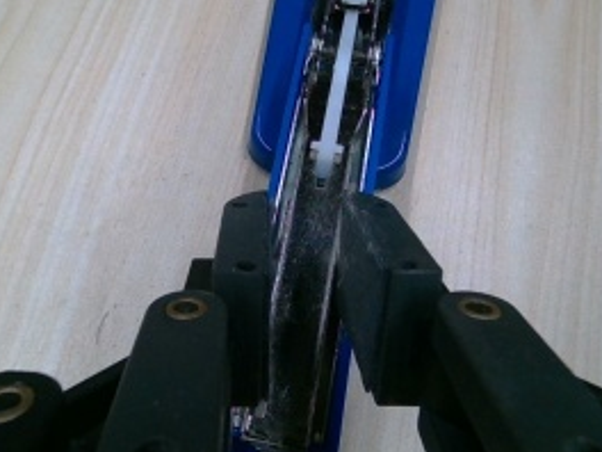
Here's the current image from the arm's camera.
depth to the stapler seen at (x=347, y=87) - 12cm.
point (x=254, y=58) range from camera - 18cm.
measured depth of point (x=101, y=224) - 15cm.
